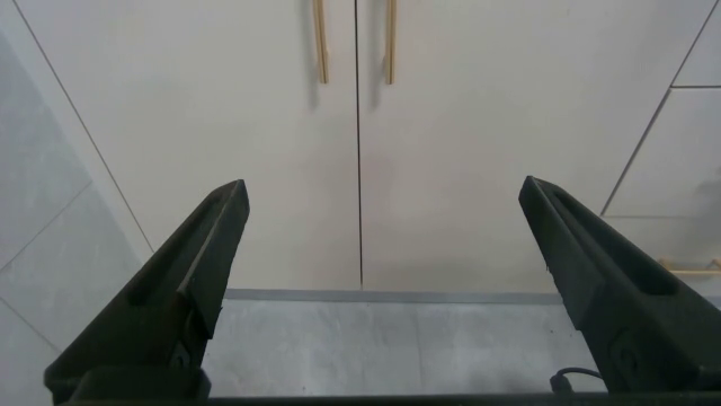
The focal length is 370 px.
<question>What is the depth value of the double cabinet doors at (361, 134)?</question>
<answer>539 mm</answer>
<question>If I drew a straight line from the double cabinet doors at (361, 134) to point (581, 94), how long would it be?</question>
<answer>304 mm</answer>
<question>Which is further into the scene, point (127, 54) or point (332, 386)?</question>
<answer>Point (332, 386)</answer>
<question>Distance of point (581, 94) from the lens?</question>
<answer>493 mm</answer>
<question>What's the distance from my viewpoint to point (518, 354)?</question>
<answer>773 mm</answer>
